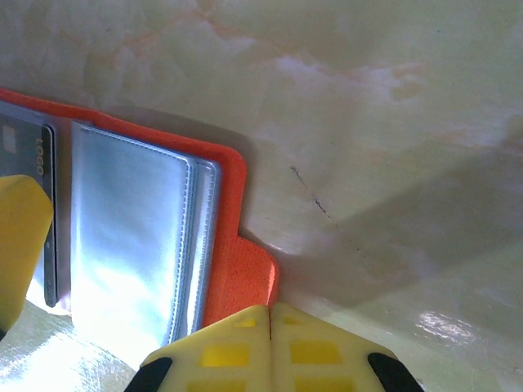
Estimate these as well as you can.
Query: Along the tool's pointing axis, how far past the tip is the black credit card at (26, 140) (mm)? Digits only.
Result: 56
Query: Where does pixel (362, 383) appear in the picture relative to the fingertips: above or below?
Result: Below
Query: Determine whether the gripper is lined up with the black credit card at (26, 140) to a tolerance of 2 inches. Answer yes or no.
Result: No
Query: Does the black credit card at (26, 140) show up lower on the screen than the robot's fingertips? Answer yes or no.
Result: No
